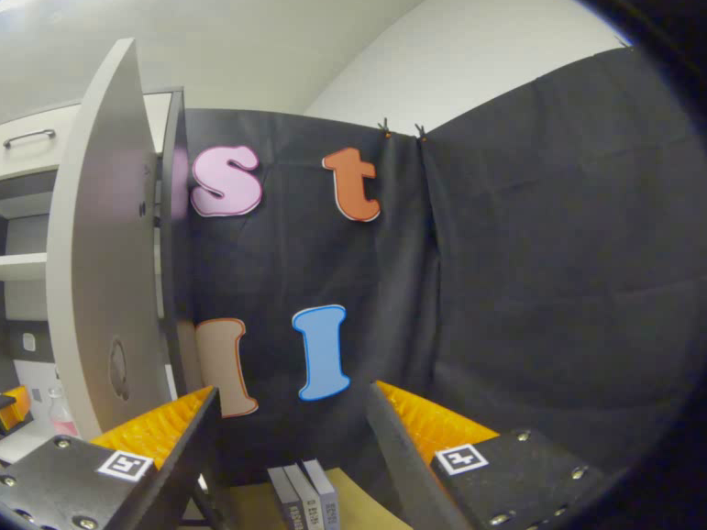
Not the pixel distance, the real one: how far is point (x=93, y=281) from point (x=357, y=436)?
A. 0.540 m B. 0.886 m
B
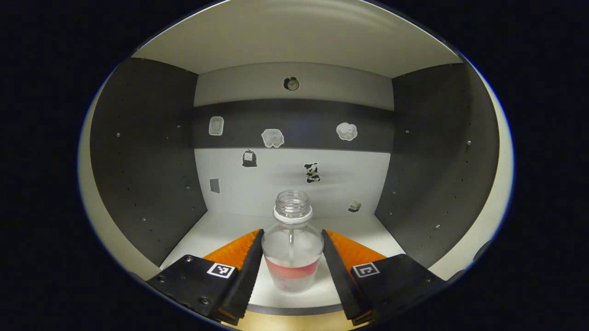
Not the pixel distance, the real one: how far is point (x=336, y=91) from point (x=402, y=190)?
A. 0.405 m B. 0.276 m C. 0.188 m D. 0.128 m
B
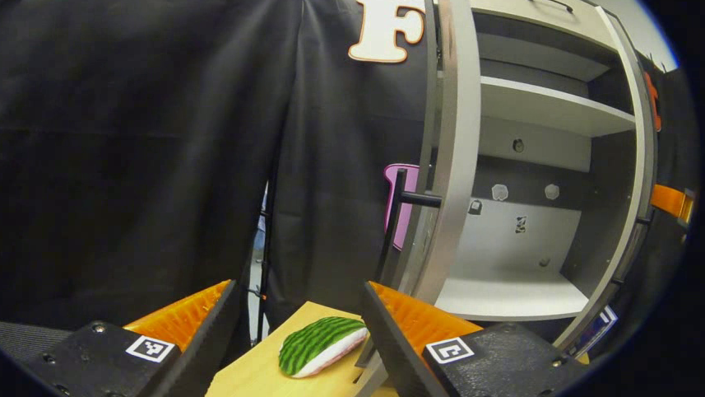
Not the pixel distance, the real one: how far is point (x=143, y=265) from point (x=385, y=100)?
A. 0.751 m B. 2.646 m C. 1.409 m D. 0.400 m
A
